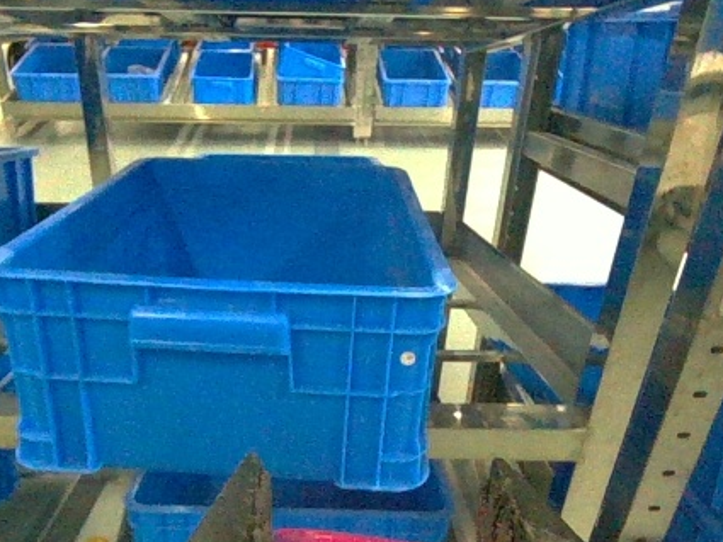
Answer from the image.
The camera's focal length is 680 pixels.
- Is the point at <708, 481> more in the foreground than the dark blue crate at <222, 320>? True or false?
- False.
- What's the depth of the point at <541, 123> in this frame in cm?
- 120.0 cm.
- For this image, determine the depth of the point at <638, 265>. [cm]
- 55.3 cm.
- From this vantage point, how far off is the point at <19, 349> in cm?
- 46.5 cm.
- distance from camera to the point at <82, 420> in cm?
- 47.9 cm.
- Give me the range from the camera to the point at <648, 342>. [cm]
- 57.9 cm.
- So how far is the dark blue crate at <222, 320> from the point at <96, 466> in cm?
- 16.8 cm.
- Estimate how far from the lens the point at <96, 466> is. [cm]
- 49.3 cm.
